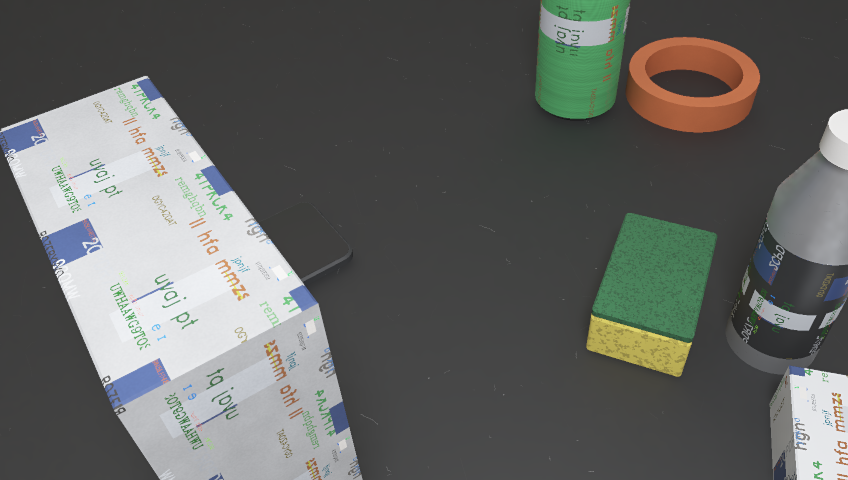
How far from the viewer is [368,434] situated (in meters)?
0.417

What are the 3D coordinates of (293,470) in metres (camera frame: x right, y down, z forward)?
(-0.046, 0.081, 0.263)

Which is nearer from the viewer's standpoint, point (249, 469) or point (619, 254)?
point (249, 469)

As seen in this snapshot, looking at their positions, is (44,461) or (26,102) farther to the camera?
(26,102)

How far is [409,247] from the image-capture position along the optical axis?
517 millimetres

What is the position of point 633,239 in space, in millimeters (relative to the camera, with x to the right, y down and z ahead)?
(128, 0, 456)

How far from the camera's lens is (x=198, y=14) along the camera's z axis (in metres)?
0.766

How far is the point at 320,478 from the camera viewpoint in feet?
0.907

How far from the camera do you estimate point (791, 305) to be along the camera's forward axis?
0.389 m

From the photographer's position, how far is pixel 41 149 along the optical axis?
276 millimetres

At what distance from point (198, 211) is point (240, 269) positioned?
0.033 m

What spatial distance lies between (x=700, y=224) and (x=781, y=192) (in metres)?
0.146

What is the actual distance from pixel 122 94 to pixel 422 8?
49.6 centimetres

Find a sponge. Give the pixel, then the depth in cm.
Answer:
[652,293], 42.6 cm

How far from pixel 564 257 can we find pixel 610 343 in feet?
0.278

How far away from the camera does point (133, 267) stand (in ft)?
0.757

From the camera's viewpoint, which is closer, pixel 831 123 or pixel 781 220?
pixel 831 123

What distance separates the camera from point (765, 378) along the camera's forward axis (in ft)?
1.402
